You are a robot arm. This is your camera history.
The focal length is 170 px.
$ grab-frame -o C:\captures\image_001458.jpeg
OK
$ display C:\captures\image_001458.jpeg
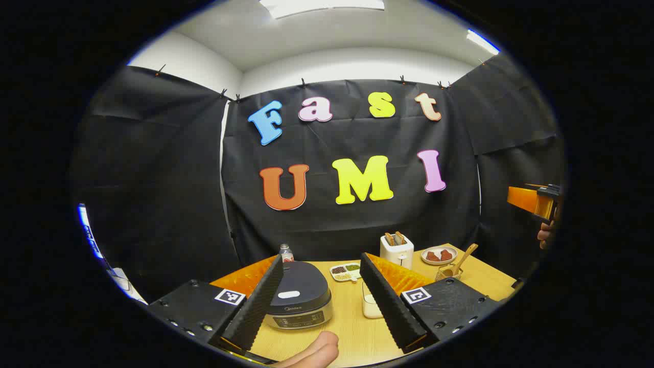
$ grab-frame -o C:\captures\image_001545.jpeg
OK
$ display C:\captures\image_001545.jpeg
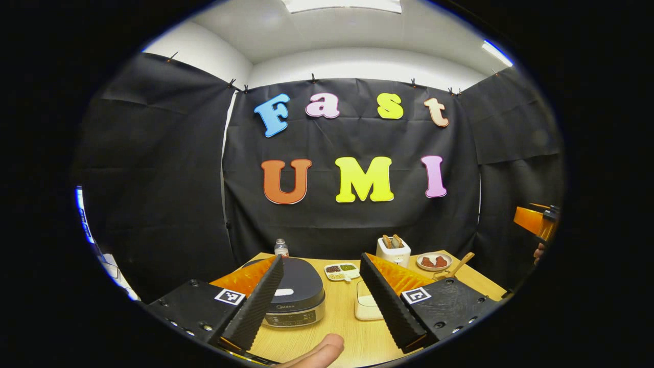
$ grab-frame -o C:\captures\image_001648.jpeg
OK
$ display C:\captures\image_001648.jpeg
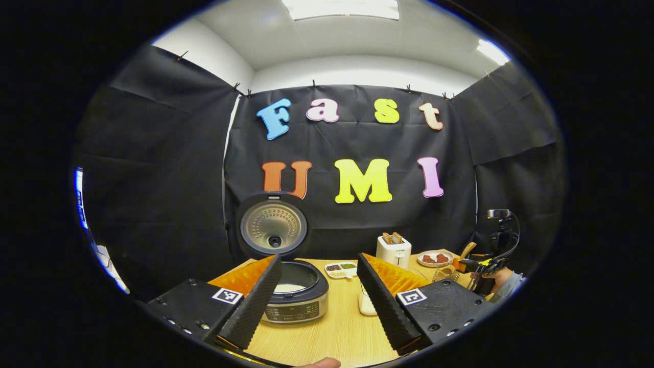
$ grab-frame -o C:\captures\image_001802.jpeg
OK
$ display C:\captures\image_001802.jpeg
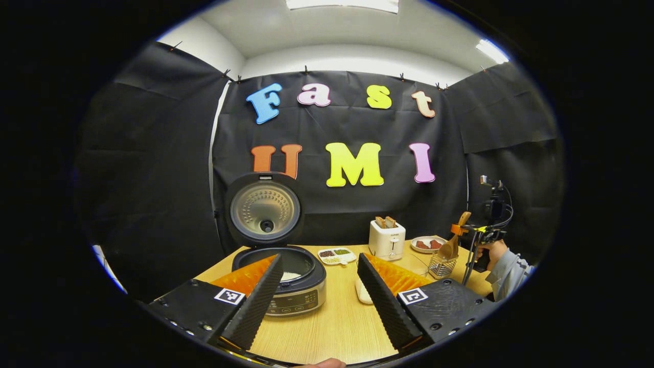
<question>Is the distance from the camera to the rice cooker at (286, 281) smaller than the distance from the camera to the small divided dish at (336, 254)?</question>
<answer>Yes.</answer>
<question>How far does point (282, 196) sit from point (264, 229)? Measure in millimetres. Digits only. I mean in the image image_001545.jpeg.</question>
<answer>256</answer>
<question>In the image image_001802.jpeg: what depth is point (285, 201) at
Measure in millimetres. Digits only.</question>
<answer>444</answer>
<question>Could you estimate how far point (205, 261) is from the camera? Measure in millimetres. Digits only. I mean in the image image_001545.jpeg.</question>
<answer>671</answer>
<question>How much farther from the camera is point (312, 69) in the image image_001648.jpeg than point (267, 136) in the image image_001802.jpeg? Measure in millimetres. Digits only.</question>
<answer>214</answer>
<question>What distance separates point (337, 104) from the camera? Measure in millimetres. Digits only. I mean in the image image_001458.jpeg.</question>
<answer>943</answer>
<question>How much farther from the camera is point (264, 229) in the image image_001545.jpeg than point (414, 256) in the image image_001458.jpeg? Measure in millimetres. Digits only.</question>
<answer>205</answer>
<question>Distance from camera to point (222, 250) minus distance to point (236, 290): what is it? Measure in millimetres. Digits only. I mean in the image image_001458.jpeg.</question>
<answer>718</answer>
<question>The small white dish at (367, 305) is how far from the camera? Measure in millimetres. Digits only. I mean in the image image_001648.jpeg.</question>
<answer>326</answer>
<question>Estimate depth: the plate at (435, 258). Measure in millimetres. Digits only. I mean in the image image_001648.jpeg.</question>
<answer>595</answer>
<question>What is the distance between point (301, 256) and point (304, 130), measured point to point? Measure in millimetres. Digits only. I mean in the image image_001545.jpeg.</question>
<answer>854</answer>
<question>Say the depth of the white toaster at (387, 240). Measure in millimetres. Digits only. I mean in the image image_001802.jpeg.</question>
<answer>549</answer>
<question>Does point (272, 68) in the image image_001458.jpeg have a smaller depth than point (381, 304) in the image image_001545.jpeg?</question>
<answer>No.</answer>
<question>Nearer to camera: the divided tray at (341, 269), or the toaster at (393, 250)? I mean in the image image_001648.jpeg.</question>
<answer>toaster</answer>
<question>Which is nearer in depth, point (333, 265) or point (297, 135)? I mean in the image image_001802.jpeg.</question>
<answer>point (333, 265)</answer>
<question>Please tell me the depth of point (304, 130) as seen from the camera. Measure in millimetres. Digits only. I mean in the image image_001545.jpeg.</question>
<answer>927</answer>
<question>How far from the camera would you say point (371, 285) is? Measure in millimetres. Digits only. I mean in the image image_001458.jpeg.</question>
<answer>100</answer>
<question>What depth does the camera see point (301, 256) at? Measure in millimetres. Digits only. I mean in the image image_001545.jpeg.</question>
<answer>872</answer>
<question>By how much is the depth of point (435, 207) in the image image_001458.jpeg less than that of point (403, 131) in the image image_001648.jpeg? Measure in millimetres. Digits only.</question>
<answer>149</answer>
